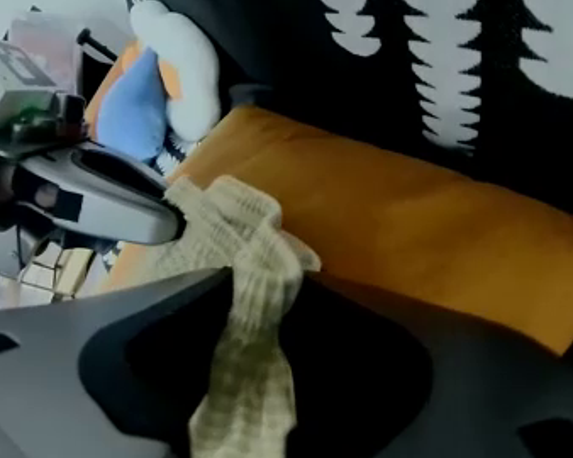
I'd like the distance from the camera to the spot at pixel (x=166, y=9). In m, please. 0.313 meters
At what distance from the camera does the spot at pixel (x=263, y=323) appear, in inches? 4.3 inches
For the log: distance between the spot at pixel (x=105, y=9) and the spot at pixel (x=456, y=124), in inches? 64.7 inches
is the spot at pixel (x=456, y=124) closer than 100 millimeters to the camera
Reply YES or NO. NO
